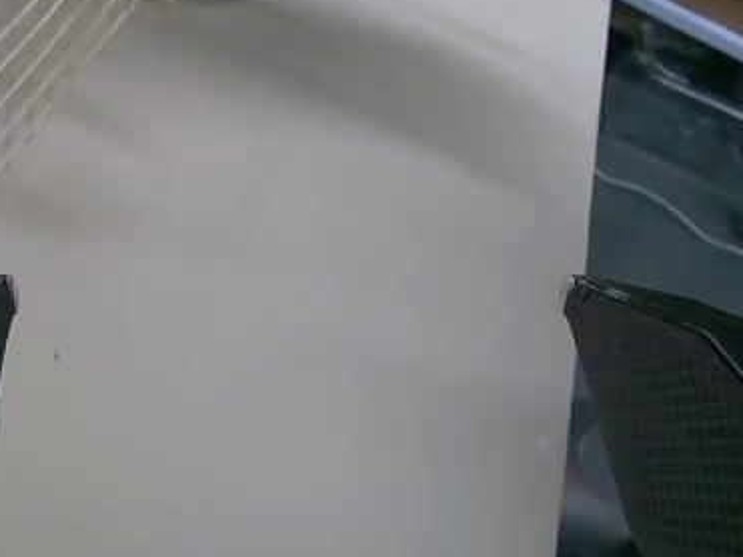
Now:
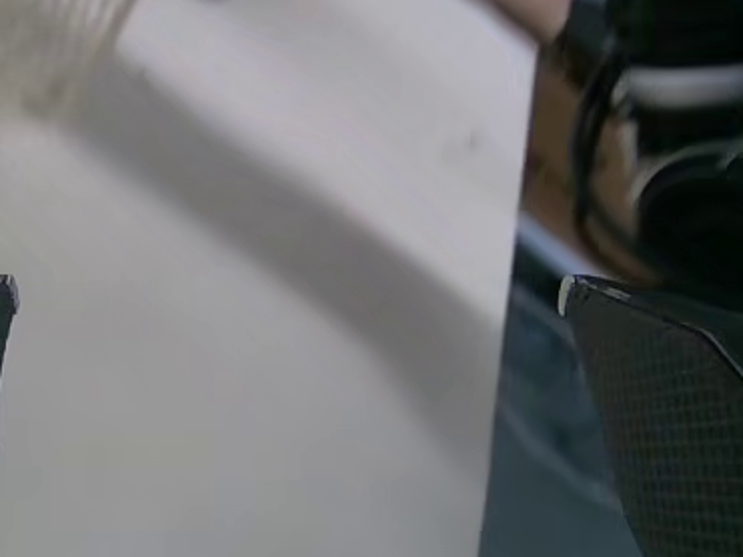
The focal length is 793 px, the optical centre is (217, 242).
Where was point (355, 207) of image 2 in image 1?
[424, 33]
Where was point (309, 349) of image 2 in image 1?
[393, 173]
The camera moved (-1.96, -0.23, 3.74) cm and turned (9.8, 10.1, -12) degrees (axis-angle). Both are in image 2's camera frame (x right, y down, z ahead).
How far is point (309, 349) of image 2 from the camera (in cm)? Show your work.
Match in image 1: (393, 173)
Lens distortion: small
With the camera's turn undone = (393, 173) rotated by (-9.8, -10.1, 12) degrees = (248, 331)
Parallax in x = 248 - 309 = -61 px
Pixels from centre = 248 - 217 = 31 px
Depth = (focal length · move right - pixels from centre · move ahead) / parallax = (793 · (-1.96) - 31 · 3.74) / (-61) = (-1554.28 - 115.94) / (-61) = -1670.22 / (-61) = 27.4 cm
